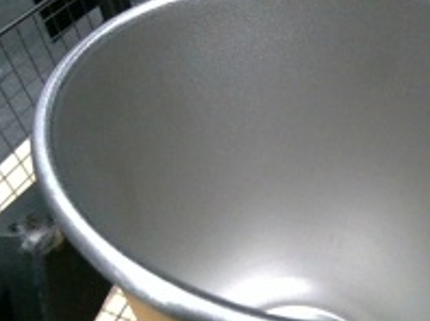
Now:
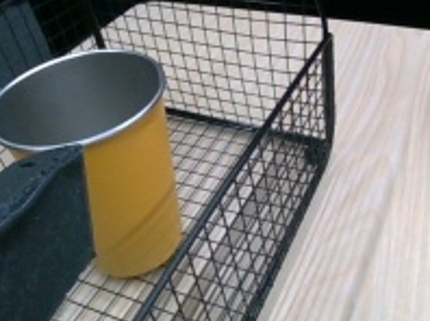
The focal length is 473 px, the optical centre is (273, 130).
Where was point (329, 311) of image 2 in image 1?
out of view
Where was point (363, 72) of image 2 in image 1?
hidden
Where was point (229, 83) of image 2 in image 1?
hidden
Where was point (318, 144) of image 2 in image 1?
hidden
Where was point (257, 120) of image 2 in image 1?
hidden
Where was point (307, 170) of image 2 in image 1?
hidden
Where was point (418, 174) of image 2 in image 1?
out of view
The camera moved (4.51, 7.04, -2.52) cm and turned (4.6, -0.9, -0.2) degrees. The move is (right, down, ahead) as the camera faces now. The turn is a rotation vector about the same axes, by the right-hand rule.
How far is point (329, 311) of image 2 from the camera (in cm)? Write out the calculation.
Match in image 1: out of view, so can't triangulate
Estimated depth ≈ 26.3 cm
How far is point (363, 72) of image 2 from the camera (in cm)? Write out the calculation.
Match in image 1: hidden, so can't triangulate
Estimated depth ≈ 45.4 cm
